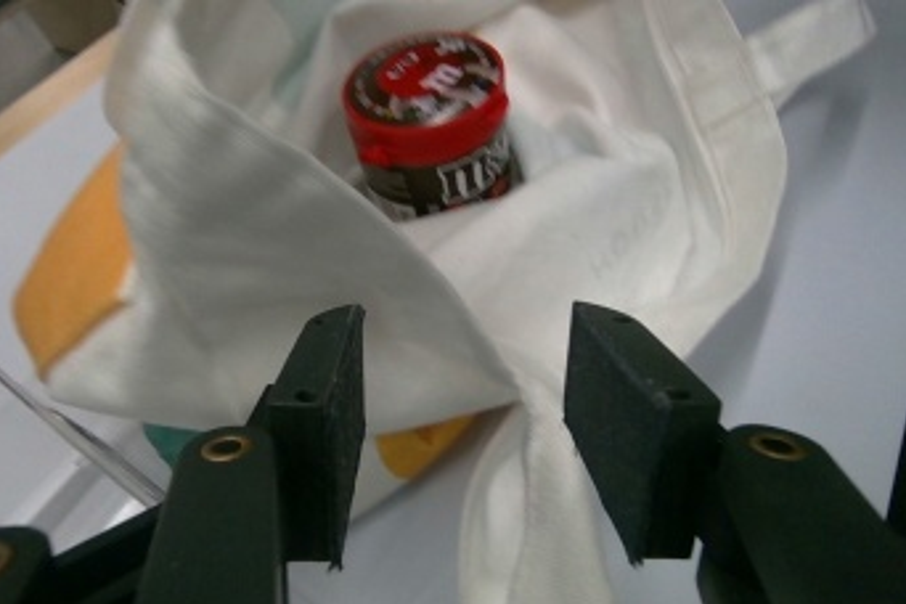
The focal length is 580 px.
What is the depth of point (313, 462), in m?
0.075
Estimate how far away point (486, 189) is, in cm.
23.5
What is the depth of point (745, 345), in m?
0.215
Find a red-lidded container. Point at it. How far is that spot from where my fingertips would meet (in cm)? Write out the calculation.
Where the fingertips would meet: pixel (457, 355), depth ≈ 11.4 cm
Red-lidded container: pixel (425, 101), depth ≈ 20.9 cm
Ahead = object depth - fingertip depth = 20.9 - 11.4 = 9.5 cm
Right of the fingertips ≈ -0.4 cm
Down from the fingertips ≈ -8.6 cm
Total distance = sqrt(ahead^2 + right^2 + down^2) = sqrt(9.5^2 + (-0.4)^2 + (-8.6)^2) = 12.8 cm
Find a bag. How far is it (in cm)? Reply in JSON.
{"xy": [170, 292], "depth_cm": 15.1}
